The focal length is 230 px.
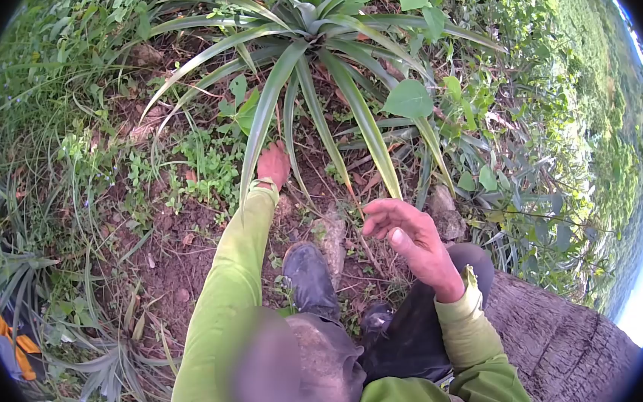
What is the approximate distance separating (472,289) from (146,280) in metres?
0.757

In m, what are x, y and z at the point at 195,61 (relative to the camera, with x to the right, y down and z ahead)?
(-0.225, -0.248, 0.312)

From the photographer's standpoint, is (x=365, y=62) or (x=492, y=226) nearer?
(x=365, y=62)

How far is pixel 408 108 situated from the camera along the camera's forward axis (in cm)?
40.4

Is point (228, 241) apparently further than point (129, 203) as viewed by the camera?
No

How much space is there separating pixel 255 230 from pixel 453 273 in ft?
1.076

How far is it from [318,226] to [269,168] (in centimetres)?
19.3

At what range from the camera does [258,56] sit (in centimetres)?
51.8

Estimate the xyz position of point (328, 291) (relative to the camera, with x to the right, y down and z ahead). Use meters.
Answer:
(0.017, 0.219, 0.531)

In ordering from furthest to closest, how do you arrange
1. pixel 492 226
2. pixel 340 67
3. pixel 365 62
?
pixel 492 226
pixel 340 67
pixel 365 62

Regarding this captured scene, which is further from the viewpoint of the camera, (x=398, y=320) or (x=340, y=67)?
(x=340, y=67)

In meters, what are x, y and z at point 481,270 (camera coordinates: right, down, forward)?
(0.273, 0.120, 0.313)

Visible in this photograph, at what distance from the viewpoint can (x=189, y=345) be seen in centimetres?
20.5

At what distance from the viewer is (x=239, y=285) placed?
0.969 feet

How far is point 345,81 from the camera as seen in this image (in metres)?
0.517

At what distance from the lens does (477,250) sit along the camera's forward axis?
34.2cm

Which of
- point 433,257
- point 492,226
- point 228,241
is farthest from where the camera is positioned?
point 492,226

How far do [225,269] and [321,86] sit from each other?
1.979 feet

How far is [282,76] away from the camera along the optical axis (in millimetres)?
386

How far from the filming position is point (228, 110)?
537mm

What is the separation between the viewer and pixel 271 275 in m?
0.557

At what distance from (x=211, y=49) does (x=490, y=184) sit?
0.740 meters

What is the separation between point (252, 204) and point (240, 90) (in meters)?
0.287
